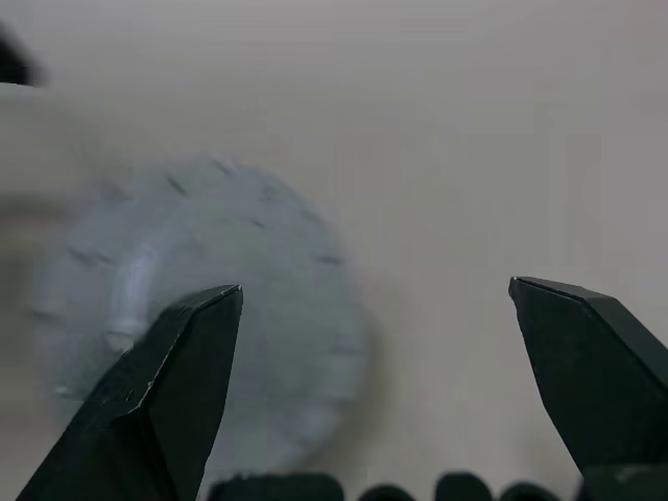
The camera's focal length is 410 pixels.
The photo places pixel (585, 427) at a depth of 7.3 cm.
Of pixel (643, 432) and pixel (532, 311), the one sitting further away is pixel (532, 311).
The depth of pixel (568, 437) is 7.7 cm.
